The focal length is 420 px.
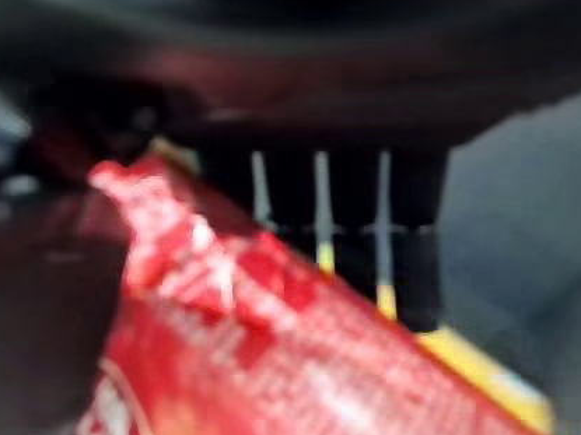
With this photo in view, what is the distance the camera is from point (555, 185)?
298 mm

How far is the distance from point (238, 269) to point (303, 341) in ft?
0.07

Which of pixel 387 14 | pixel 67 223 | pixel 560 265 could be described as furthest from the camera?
pixel 560 265

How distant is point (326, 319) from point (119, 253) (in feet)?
0.14

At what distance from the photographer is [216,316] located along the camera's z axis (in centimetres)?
8.8

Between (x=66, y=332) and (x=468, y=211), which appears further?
(x=468, y=211)

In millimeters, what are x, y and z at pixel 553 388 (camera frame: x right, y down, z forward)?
(207, 135, 307)

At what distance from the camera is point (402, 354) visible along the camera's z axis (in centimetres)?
8.8

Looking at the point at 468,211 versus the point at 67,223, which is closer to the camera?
the point at 67,223

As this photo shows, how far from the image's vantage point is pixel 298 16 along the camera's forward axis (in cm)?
5.1

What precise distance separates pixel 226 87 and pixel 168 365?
0.06m

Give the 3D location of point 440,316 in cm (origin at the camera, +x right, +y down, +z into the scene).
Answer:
(4.3, 2.8, 11.5)

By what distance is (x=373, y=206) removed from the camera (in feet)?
0.38

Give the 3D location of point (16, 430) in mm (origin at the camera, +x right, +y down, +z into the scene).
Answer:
(-44, 34, 72)

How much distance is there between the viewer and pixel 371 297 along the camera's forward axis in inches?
4.58

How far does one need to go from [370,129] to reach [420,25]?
0.03 meters

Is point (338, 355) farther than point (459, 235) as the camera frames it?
No

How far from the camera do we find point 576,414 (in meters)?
0.27

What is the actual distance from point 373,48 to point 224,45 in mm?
19

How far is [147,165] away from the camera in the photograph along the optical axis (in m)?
0.10

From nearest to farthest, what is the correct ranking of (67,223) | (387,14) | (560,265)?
1. (387,14)
2. (67,223)
3. (560,265)

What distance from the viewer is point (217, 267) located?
0.301 feet

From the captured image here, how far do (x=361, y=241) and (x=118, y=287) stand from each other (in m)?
0.06
